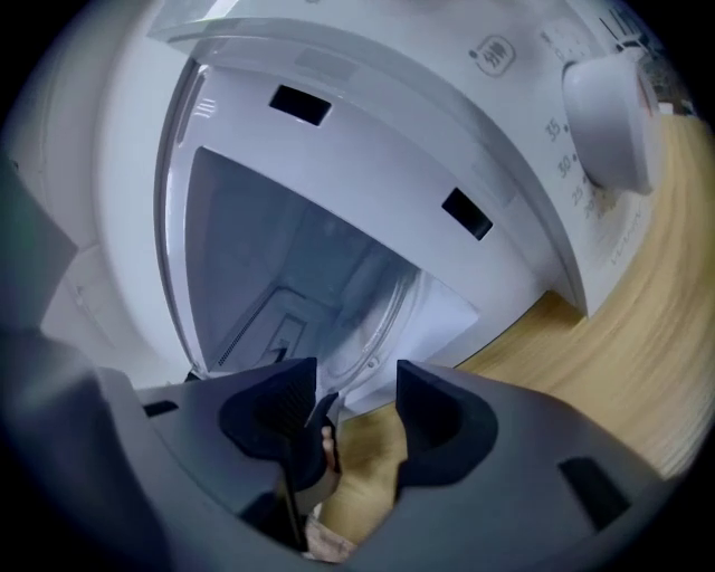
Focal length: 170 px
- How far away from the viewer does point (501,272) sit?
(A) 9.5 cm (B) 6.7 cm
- B
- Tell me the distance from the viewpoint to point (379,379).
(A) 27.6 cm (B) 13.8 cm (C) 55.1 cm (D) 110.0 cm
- B
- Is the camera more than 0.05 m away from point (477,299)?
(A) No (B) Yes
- B
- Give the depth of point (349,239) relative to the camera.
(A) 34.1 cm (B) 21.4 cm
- A
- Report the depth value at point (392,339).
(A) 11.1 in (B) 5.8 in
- B
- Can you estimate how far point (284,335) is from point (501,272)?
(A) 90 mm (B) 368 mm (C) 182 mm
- B
